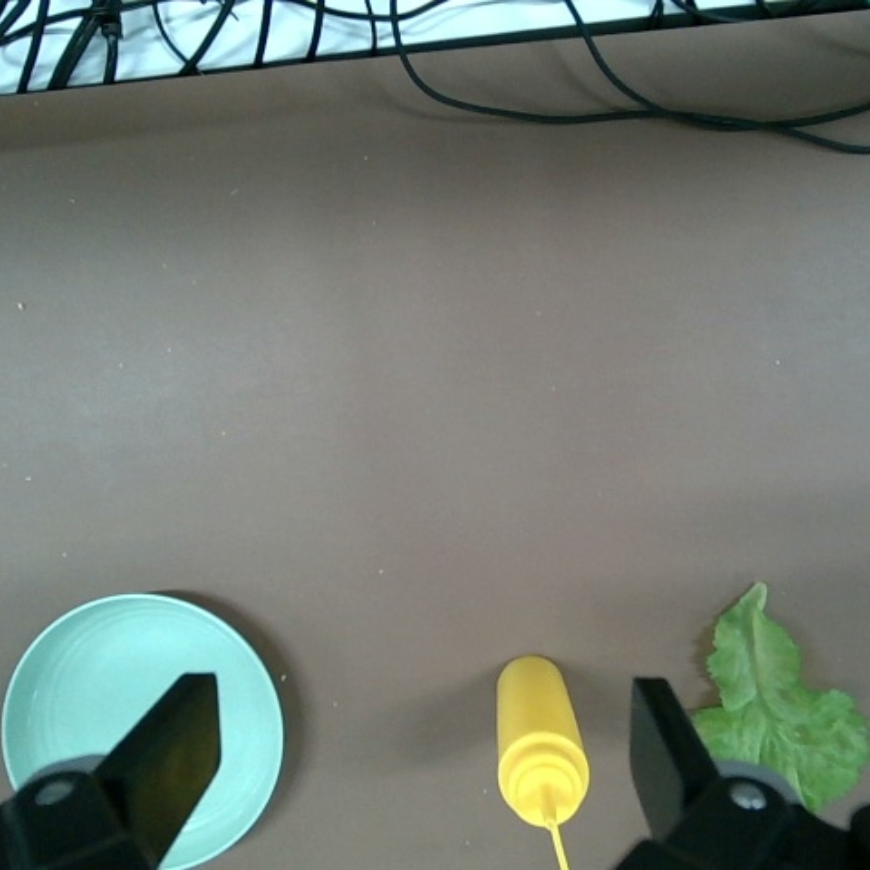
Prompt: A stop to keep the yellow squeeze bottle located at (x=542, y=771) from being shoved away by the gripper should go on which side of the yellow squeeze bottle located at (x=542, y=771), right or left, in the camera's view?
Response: right

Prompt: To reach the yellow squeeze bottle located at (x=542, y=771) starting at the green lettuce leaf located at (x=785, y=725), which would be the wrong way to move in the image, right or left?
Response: right

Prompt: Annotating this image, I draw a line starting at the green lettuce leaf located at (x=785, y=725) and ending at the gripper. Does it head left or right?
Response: left

